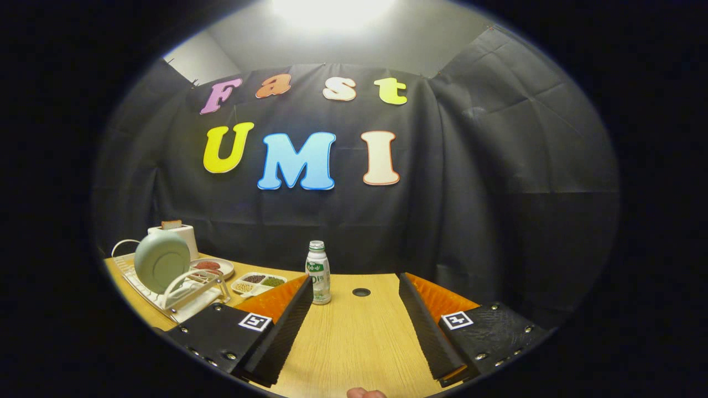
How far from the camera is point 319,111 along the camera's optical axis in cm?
76.1

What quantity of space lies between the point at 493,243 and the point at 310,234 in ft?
2.39

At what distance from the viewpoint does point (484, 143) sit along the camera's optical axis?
562mm

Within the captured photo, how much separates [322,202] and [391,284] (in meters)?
0.46

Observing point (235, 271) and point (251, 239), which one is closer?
point (235, 271)

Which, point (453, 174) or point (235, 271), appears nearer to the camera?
point (235, 271)

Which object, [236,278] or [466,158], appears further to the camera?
[466,158]

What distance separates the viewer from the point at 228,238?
0.67 metres

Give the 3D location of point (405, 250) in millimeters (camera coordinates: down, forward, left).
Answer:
(223, 768, -203)

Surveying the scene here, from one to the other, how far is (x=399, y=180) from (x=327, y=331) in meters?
0.70

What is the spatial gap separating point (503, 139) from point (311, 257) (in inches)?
30.91

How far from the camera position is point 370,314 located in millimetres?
361

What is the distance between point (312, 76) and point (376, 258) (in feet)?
3.87

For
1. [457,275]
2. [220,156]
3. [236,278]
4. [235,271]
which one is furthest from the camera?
[220,156]

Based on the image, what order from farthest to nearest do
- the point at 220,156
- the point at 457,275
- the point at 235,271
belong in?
the point at 220,156
the point at 457,275
the point at 235,271

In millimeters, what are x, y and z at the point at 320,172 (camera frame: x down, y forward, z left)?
(-165, 750, 166)

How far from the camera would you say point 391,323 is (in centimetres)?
31.9

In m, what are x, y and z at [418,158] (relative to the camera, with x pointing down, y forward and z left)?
(-0.254, 0.789, -0.275)

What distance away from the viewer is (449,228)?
2.287 feet

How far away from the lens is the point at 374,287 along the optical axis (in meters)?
0.53

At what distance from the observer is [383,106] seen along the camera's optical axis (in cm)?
80.7

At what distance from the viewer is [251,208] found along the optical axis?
701mm

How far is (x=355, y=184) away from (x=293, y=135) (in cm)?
39.5
